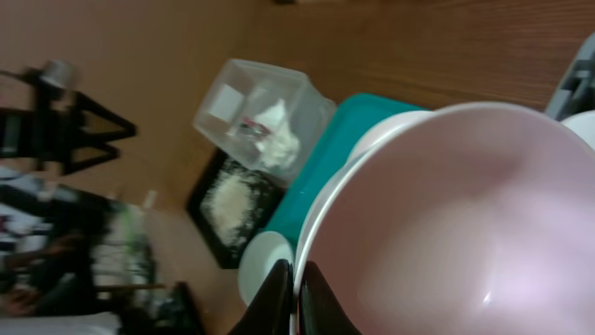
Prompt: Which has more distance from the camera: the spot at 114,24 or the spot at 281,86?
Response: The spot at 114,24

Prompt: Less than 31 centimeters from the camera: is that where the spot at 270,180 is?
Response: No

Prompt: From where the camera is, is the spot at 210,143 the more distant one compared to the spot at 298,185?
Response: Yes

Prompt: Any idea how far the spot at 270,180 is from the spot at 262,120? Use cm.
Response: 12.7 centimeters

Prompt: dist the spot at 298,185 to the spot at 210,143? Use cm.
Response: 40.4 centimeters

